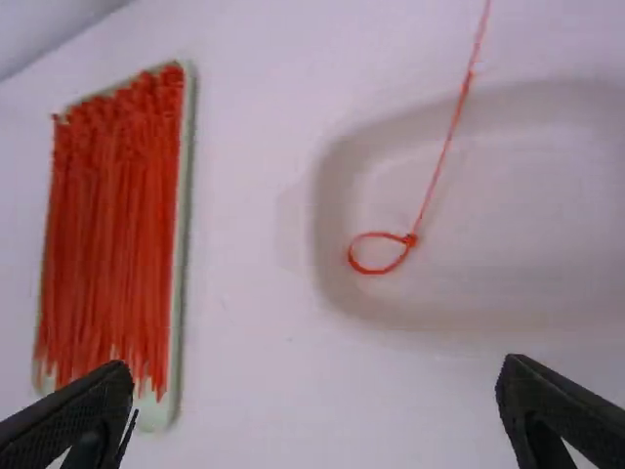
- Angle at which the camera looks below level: 58°
